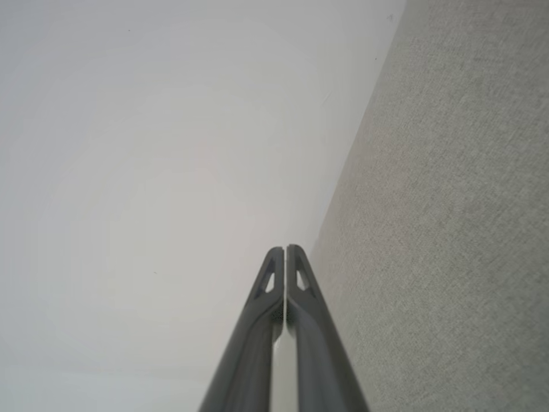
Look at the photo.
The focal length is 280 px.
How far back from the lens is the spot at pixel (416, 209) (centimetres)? Depth: 21.4 cm.
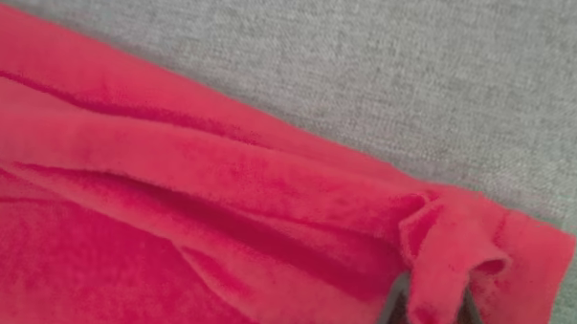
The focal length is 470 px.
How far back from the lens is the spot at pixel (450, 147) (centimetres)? Depth: 12.1 cm.
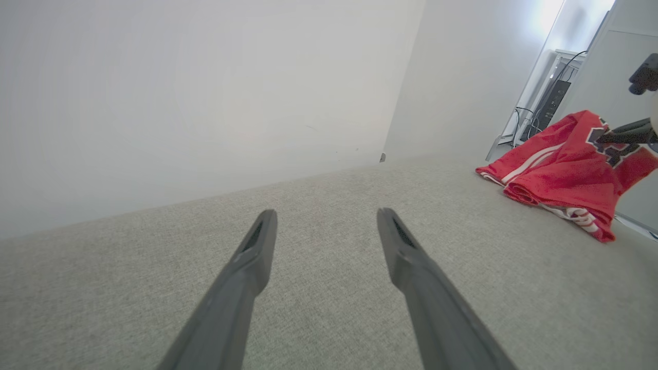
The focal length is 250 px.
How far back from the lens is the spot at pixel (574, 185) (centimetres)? Depth: 35.7 cm.
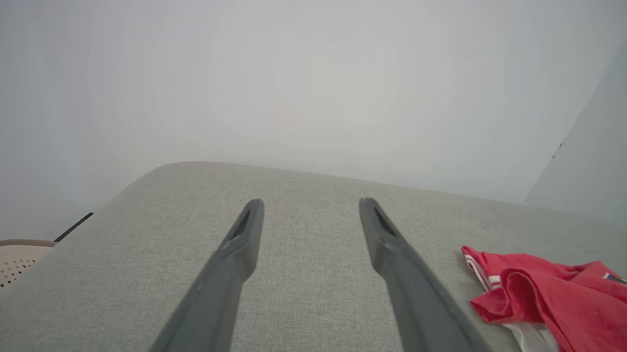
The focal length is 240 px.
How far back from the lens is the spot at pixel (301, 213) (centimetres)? Depth: 37.1 cm.
